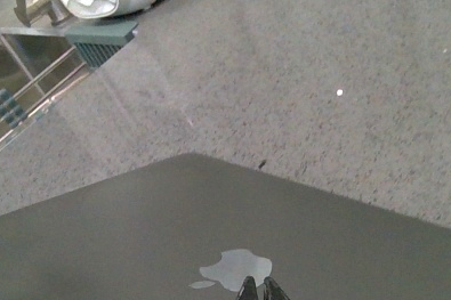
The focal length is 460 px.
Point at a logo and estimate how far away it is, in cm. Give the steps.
Position in the image: (239, 264)
Edges: (200, 270), (271, 270)
Size in pixels = 271 − 200 = 71 px
Physical size ≈ 4.3 cm
Distance from the camera = focal length × physical size ÷ size in pixels = 460 × 4.3 ÷ 71 = 27.9 cm
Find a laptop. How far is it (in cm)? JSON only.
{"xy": [376, 290], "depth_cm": 22.1}
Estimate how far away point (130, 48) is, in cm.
61.7
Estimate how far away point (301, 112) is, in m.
0.365
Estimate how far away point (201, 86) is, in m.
0.465
